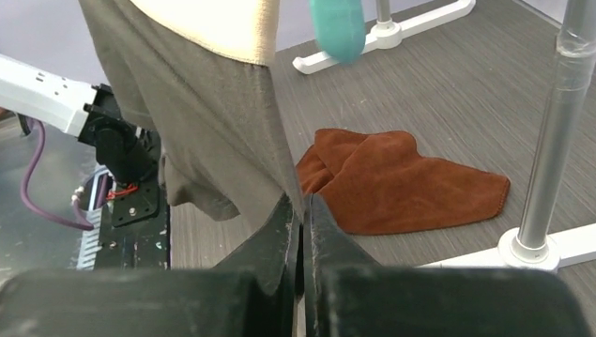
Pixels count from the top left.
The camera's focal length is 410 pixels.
How far are point x=291, y=10 and point x=551, y=140 from each other (centimeters)?

64.9

Which of point x=330, y=231 and point x=551, y=140 is at the greater distance from the camera?

point x=551, y=140

Length of the straight line joining point x=371, y=27 and point x=4, y=132 (centimeters)?

79.2

How far from the camera would you say point x=498, y=104 is (centimeters)?

58.8

Please give distance of point x=330, y=231 from point x=498, y=104. I need it in centimeters.

57.5

